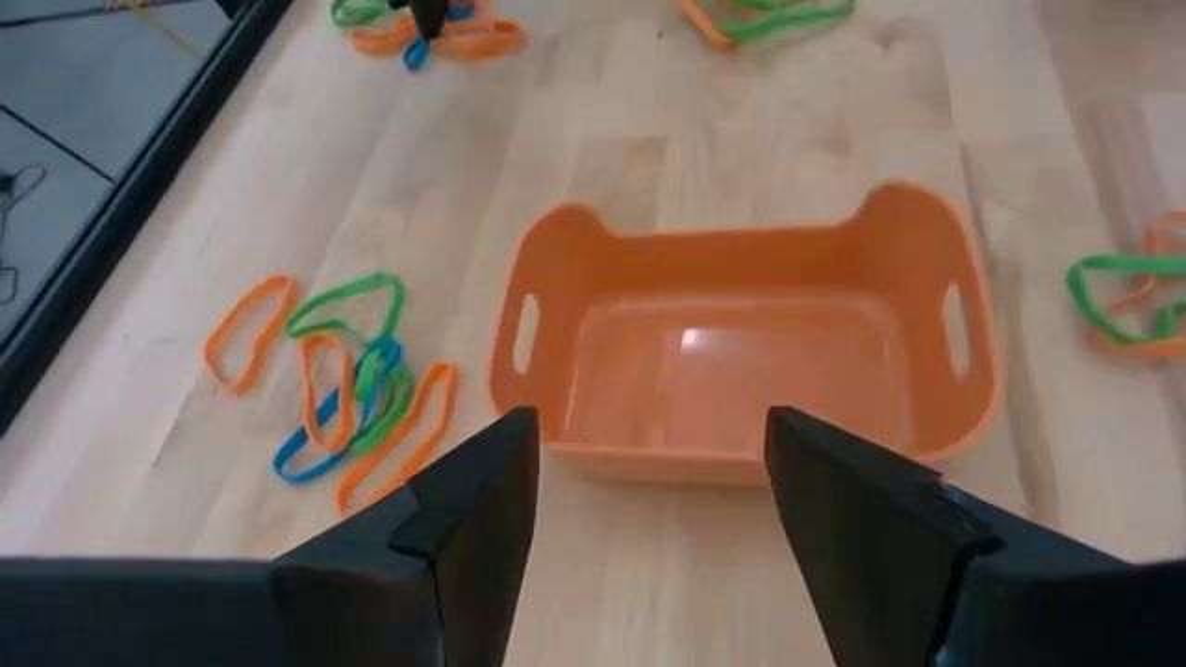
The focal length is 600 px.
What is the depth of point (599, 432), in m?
0.246
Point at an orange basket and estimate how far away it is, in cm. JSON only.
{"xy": [706, 325], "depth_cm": 25.7}
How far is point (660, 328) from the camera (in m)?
0.261
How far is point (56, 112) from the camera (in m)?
2.459
